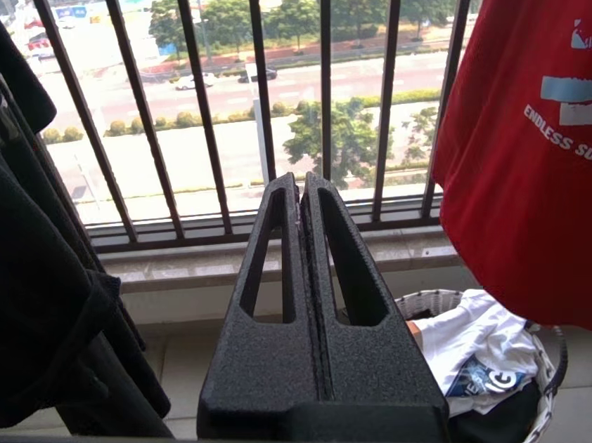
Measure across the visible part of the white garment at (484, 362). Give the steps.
Actual size ~ 19.8 cm
Endpoints: (459, 304), (501, 400)
Size in pixels = sqrt((501 - 459)**2 + (400 - 304)**2) = 105 px
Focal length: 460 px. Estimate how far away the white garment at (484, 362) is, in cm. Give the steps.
Distance = focal length * actual size / size in pixels = 460 * 19.8 / 105 = 86.7 cm
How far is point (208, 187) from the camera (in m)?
1.188
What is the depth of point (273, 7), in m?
0.887
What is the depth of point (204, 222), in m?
1.251
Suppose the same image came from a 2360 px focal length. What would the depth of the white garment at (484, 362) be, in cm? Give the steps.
Distance = focal length * actual size / size in pixels = 2360 * 19.8 / 105 = 445.0 cm
